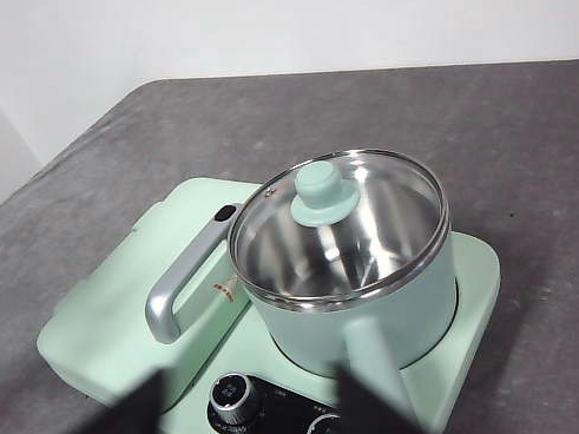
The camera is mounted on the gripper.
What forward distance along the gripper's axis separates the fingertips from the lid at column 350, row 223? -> 240 millimetres
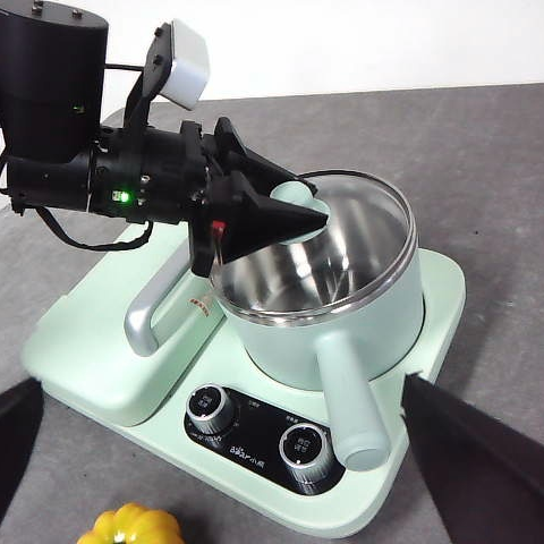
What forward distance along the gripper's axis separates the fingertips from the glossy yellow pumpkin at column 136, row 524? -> 171 millimetres
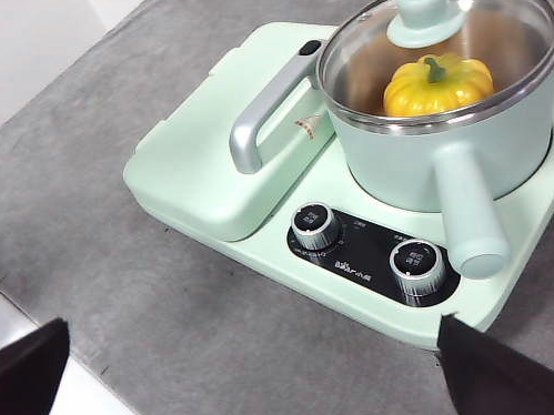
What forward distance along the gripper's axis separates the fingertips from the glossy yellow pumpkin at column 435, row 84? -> 277 millimetres
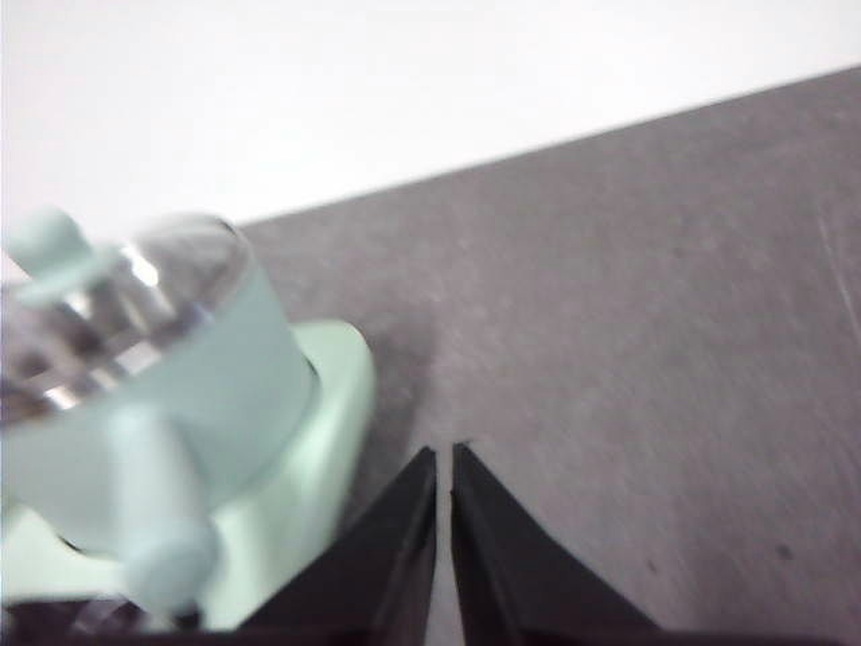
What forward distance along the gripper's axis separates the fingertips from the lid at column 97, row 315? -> 162 millimetres
